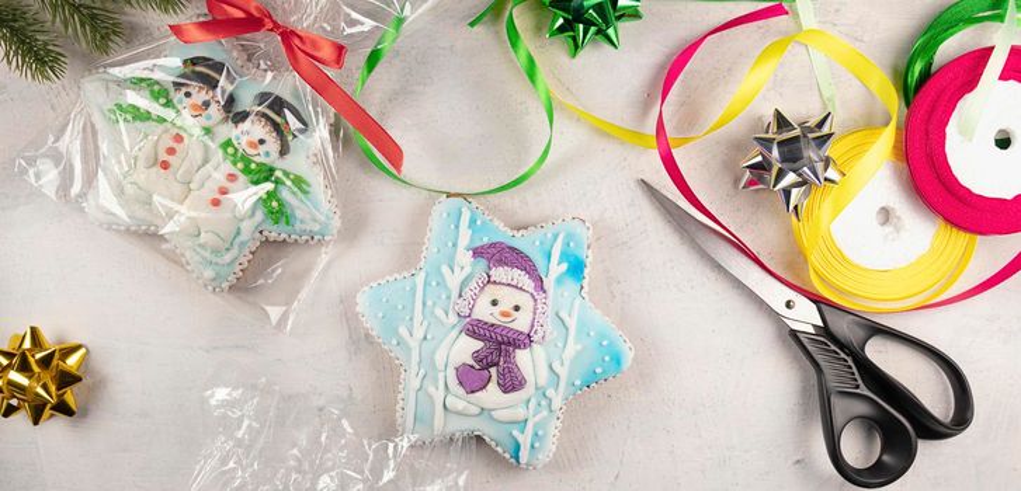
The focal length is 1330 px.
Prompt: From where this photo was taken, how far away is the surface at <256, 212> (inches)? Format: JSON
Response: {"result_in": 24.2}

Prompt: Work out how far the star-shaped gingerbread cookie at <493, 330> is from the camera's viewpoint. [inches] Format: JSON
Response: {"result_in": 24.3}

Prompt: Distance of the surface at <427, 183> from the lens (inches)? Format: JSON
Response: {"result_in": 25.3}

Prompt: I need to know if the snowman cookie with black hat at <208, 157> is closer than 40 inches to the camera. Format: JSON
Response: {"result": true}

